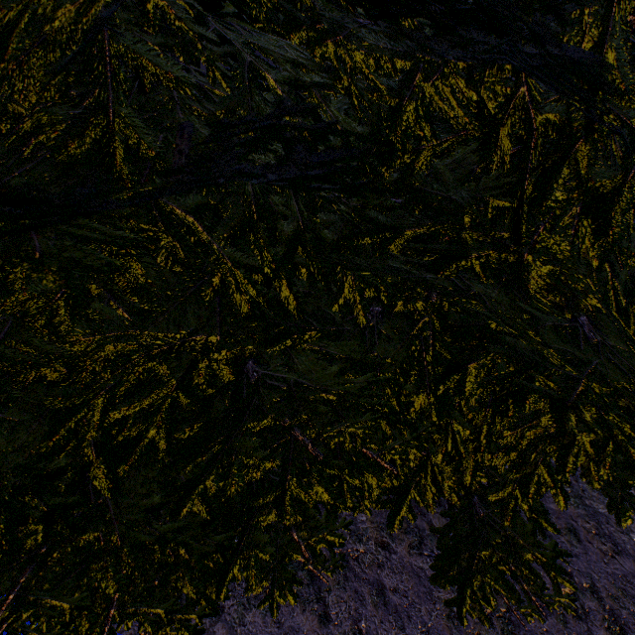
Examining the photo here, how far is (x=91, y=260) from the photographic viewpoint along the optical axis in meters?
0.86

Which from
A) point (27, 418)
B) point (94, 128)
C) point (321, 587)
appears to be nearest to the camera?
point (94, 128)

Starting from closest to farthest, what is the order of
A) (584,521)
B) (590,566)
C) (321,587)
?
1. (321,587)
2. (590,566)
3. (584,521)

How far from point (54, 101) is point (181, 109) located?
1.82 ft

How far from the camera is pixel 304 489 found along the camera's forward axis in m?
1.20

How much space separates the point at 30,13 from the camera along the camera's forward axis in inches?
33.1

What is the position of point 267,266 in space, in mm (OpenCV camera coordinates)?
(-230, -235, 1458)

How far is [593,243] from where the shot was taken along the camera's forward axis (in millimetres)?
1429

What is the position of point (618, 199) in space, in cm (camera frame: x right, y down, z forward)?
(138, -54, 146)

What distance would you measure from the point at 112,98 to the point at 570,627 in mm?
5968

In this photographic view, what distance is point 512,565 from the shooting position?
2629mm

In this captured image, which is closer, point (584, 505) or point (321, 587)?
point (321, 587)

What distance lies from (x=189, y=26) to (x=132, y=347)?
1.44 meters

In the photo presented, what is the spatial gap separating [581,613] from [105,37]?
20.6ft

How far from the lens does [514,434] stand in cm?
285

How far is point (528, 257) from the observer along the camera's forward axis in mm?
1683

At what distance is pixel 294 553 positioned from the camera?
10.4 feet

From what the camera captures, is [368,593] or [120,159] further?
[368,593]

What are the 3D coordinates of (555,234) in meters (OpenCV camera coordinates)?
(1.34, -0.47, 1.79)

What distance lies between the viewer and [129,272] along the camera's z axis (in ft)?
5.41

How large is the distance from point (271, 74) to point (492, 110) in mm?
1140

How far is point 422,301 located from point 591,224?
94 centimetres

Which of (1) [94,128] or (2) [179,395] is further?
(2) [179,395]
